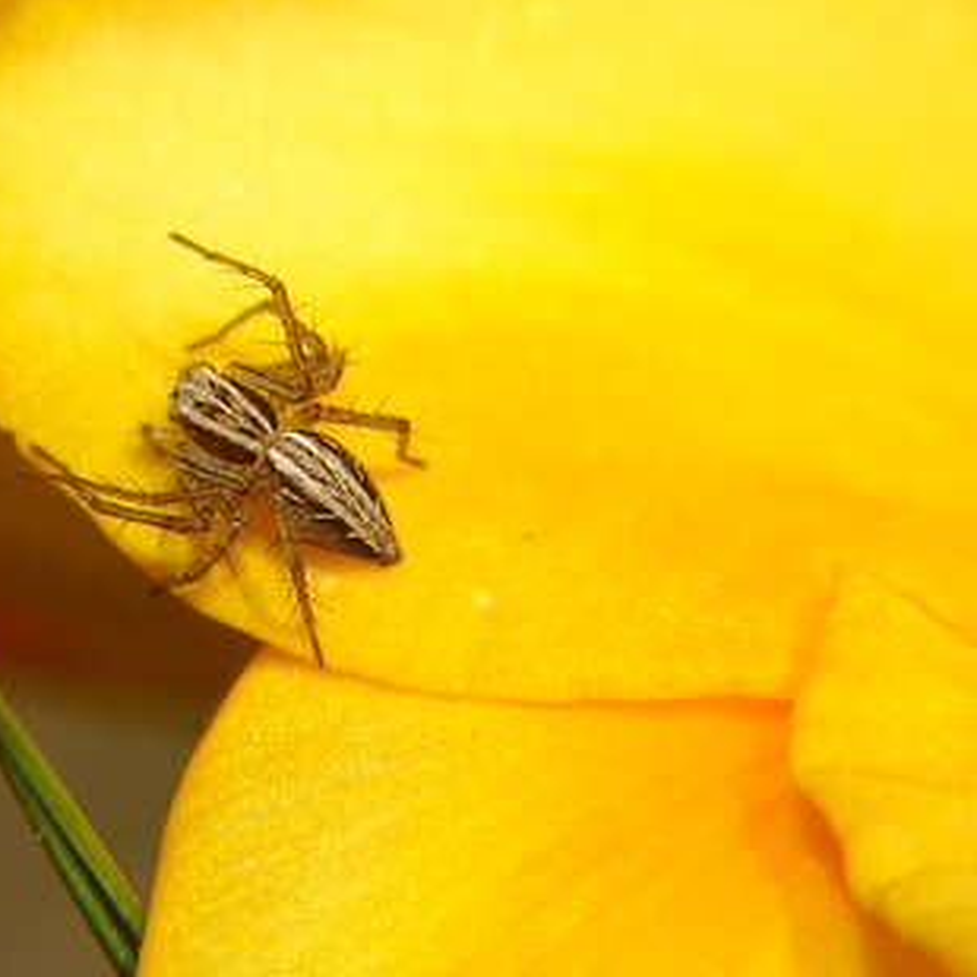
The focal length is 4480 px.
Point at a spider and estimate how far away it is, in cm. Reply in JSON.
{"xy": [257, 453], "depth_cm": 12.6}
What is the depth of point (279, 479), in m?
0.127
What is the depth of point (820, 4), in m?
0.122
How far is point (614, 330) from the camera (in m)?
0.118
